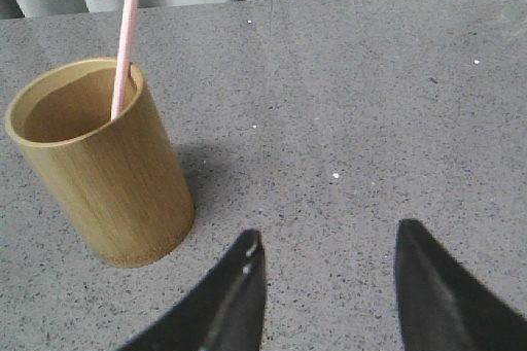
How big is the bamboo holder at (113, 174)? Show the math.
Actual size ≈ 14.6 cm
Edge pixels: (52, 70), (176, 245)
Size in pixels = √((176 - 52)² + (245 - 70)²) = 214 px
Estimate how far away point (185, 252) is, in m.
0.37
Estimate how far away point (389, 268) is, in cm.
35.3
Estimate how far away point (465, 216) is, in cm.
38.1
